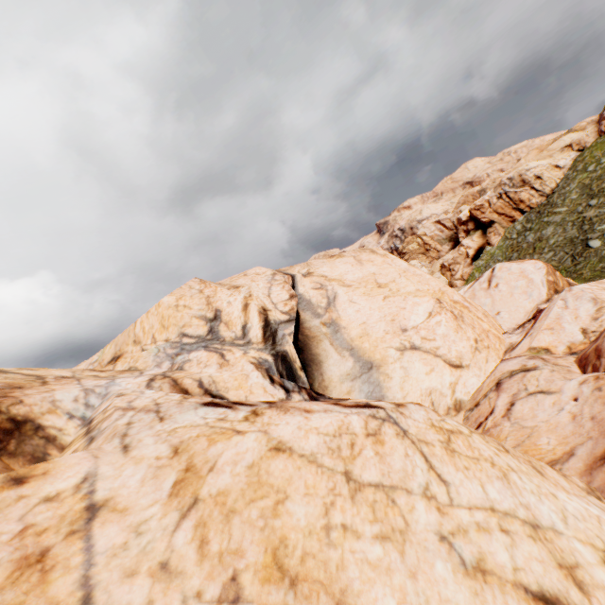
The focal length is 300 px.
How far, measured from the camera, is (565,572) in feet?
12.0

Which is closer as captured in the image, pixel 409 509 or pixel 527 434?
pixel 409 509

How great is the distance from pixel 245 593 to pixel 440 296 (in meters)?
12.6

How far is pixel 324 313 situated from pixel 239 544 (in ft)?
30.3

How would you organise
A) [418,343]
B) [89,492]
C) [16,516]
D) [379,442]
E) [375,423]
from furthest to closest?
[418,343]
[375,423]
[379,442]
[89,492]
[16,516]

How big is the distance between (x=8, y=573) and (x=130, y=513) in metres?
0.90

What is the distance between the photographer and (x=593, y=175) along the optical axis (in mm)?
34531

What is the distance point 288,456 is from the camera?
4098 mm

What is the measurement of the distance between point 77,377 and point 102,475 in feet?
12.9

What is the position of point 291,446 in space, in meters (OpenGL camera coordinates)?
(-0.15, -2.02, -4.24)

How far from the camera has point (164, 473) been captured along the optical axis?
3.55m

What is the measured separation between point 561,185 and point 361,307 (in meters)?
42.9

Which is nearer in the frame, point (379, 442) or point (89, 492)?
point (89, 492)

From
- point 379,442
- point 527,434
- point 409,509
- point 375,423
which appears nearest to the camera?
point 409,509

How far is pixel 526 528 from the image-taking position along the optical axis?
403 cm

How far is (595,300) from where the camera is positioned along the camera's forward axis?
31.9ft

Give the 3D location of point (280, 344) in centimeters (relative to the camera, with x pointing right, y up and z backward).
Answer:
(-65, -124, -890)

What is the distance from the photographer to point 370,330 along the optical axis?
1135 cm

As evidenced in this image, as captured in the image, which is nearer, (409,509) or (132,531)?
(132,531)

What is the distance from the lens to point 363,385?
9898 mm

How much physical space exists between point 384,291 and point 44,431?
11538 mm

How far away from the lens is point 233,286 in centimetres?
1113

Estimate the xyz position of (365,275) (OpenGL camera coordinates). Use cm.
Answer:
(290, 124, -1395)
